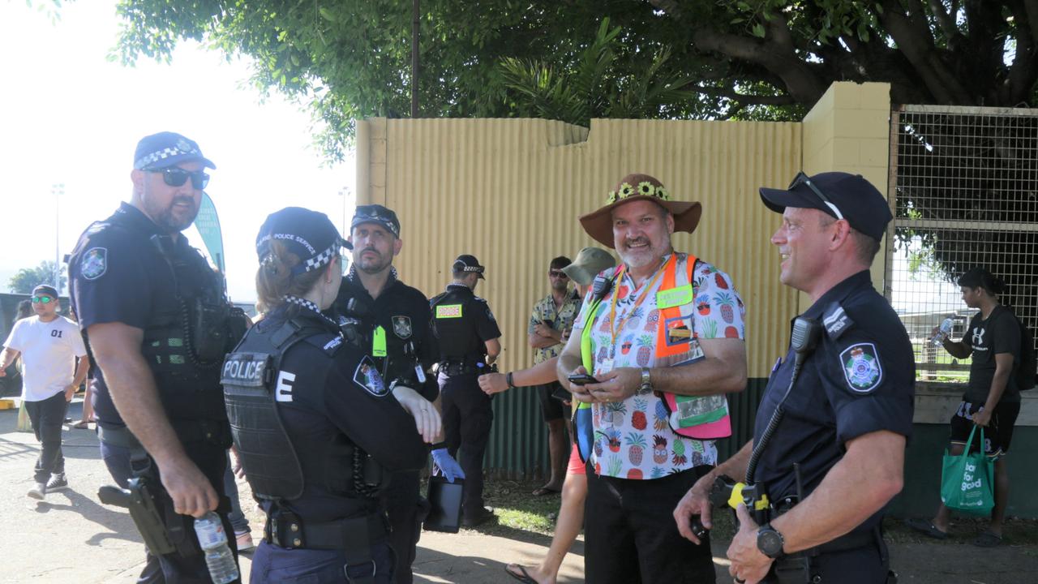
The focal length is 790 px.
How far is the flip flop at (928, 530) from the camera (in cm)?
642.6
